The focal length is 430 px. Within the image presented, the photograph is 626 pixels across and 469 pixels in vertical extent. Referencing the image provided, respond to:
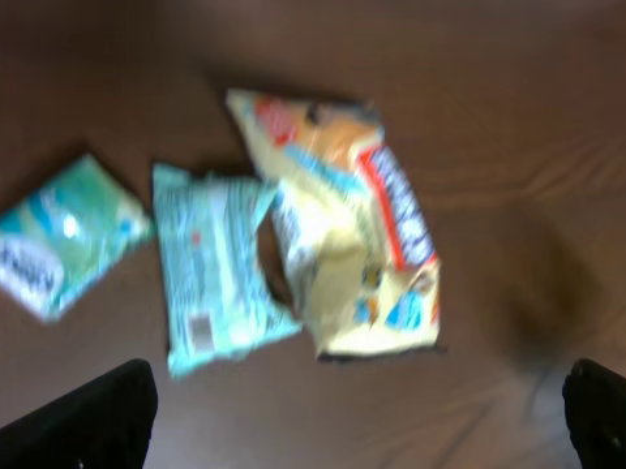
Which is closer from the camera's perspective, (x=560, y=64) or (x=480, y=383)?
(x=480, y=383)

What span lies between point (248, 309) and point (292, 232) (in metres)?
0.060

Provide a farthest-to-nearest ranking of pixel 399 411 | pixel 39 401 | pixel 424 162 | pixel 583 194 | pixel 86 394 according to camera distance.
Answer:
1. pixel 583 194
2. pixel 424 162
3. pixel 399 411
4. pixel 39 401
5. pixel 86 394

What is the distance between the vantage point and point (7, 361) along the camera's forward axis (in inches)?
9.66

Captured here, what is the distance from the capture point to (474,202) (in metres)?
0.401

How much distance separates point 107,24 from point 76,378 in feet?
0.716

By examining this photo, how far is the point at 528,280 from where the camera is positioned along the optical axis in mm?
425

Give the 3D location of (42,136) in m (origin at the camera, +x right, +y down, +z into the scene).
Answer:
(-0.156, -0.057, 0.261)

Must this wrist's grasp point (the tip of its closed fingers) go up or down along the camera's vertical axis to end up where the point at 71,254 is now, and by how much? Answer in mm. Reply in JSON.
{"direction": "up", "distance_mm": 23}

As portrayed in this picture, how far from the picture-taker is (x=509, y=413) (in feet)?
1.299

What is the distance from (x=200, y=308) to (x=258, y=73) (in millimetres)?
177

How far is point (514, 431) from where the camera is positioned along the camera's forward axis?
1.303 ft

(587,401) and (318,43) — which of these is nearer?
(587,401)

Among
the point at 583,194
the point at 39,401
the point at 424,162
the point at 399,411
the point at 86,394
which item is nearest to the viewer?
the point at 86,394

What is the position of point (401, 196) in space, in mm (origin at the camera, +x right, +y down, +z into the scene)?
(55, -24, 261)

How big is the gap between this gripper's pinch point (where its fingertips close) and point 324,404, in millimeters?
243

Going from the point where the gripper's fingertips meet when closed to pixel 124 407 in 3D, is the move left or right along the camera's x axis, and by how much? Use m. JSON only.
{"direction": "left", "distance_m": 0.046}

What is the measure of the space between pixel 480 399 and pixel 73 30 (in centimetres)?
42.7

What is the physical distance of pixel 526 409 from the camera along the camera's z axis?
1.332ft

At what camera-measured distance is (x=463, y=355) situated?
378 mm

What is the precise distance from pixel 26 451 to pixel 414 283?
0.731 ft

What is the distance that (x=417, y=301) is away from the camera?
0.845 feet

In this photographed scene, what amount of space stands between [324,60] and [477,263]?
23.3cm

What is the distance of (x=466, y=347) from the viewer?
38.0 cm

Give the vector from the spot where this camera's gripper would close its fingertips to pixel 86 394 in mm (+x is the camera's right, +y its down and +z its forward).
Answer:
(-49, -5, -16)

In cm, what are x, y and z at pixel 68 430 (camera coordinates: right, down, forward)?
(-3.9, 3.2, 7.2)

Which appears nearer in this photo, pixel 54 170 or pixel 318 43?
pixel 54 170
